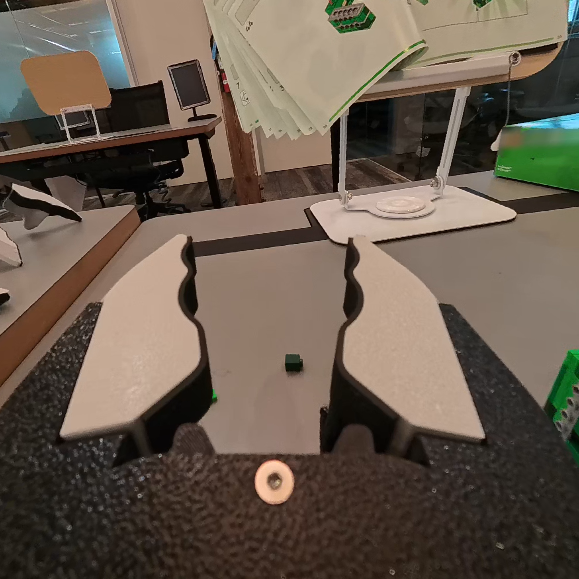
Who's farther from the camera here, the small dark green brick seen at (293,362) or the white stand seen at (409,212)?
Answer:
white stand
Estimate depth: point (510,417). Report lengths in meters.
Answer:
0.068
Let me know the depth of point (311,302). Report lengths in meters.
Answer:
0.287
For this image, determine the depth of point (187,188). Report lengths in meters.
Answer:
3.498
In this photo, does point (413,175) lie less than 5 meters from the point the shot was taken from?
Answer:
Yes.
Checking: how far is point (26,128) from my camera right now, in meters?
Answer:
3.191
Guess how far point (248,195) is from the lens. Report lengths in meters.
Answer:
2.461
